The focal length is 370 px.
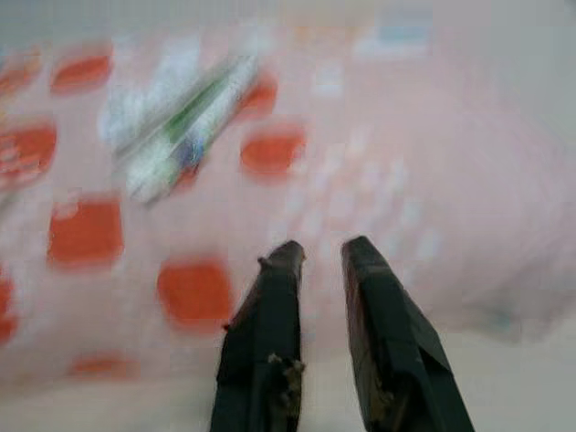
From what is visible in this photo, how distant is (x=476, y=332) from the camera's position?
0.331m

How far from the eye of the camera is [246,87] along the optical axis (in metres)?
0.331

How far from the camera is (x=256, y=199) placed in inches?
10.90

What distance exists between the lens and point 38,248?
0.267 metres

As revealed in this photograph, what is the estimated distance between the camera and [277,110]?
0.316 metres

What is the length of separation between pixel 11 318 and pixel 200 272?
13.9cm

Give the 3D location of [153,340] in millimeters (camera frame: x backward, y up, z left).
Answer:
(-291, -98, 106)

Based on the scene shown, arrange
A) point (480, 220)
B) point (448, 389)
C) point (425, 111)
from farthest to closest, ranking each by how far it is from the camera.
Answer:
point (425, 111) > point (480, 220) > point (448, 389)

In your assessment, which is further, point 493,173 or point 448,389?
point 493,173

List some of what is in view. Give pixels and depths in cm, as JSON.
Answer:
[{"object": "wrapper", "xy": [181, 131], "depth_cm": 29.0}]

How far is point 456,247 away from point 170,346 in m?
0.234

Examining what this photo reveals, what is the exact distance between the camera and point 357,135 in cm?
30.1

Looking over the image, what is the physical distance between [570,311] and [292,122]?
0.303m

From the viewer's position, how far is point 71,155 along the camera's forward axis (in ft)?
0.972

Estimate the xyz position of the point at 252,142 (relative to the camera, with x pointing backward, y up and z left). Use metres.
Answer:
(-0.297, 0.060, 0.029)

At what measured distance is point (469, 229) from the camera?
0.268 metres

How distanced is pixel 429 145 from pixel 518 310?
177 mm

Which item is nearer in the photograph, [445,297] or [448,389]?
[448,389]
